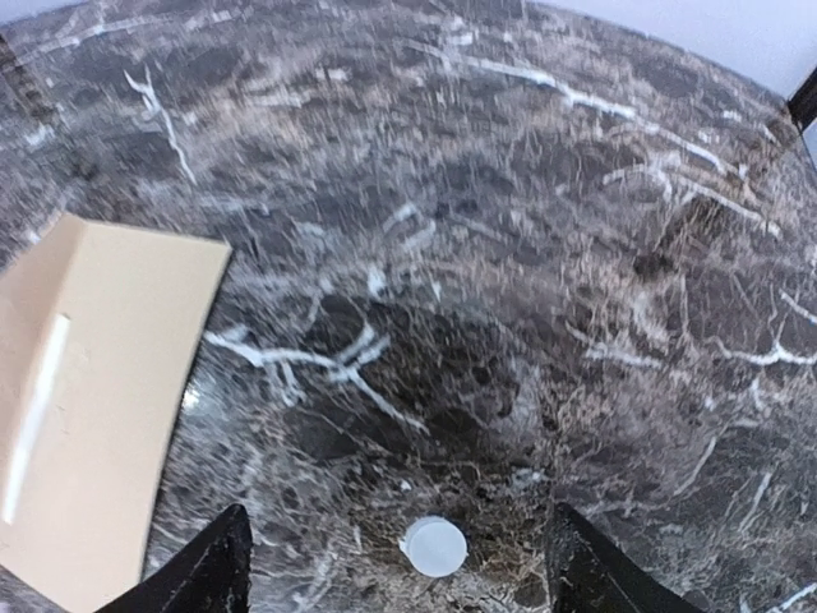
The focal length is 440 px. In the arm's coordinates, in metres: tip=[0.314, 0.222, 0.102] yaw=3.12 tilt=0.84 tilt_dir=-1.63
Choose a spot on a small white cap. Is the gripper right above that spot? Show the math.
Small white cap: at (435, 545)
Spot straight below the gripper: (389, 507)
Error right in the image: about 0.018 m
Error up in the image: about -0.016 m
Image right, in the arm's axes = (cos(yaw), sin(yaw)) = (cos(3.12), sin(3.12)) = (-1.000, 0.022)
Image up, in the arm's axes = (-sin(yaw), cos(yaw)) = (-0.022, -1.000)
Move = error right * image right + error up * image up = 0.018 * (-1.000, 0.022) + (-0.016) * (-0.022, -1.000) = (-0.018, 0.016) m
Target = tip + move = (0.314, 0.222) + (-0.018, 0.016) = (0.296, 0.238) m
Distance to move = sqrt((-0.018)^2 + 0.016^2) = 0.024 m
Lined up (within 0.02 m)? 0.024 >= 0.02, so no
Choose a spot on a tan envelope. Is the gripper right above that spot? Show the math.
Tan envelope: at (106, 303)
Spot straight below the gripper: (389, 507)
Error right in the image: about -0.158 m
Error up in the image: about 0.094 m
Image right, in the arm's axes = (cos(yaw), sin(yaw)) = (cos(3.12), sin(3.12)) = (-1.000, 0.022)
Image up, in the arm's axes = (-sin(yaw), cos(yaw)) = (-0.022, -1.000)
Move = error right * image right + error up * image up = -0.158 * (-1.000, 0.022) + 0.094 * (-0.022, -1.000) = (0.156, -0.097) m
Target = tip + move = (0.314, 0.222) + (0.156, -0.097) = (0.470, 0.125) m
Distance to move = sqrt(0.156^2 + (-0.097)^2) = 0.184 m
Lined up (within 0.02 m)? 0.184 >= 0.02, so no
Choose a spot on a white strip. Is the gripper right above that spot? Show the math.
White strip: at (55, 345)
Spot straight below the gripper: (389, 507)
Error right in the image: about -0.191 m
Error up in the image: about 0.067 m
Image right, in the arm's axes = (cos(yaw), sin(yaw)) = (cos(3.12), sin(3.12)) = (-1.000, 0.022)
Image up, in the arm's axes = (-sin(yaw), cos(yaw)) = (-0.022, -1.000)
Move = error right * image right + error up * image up = -0.191 * (-1.000, 0.022) + 0.067 * (-0.022, -1.000) = (0.190, -0.071) m
Target = tip + move = (0.314, 0.222) + (0.190, -0.071) = (0.504, 0.151) m
Distance to move = sqrt(0.190^2 + (-0.071)^2) = 0.203 m
Lined up (within 0.02 m)? 0.203 >= 0.02, so no
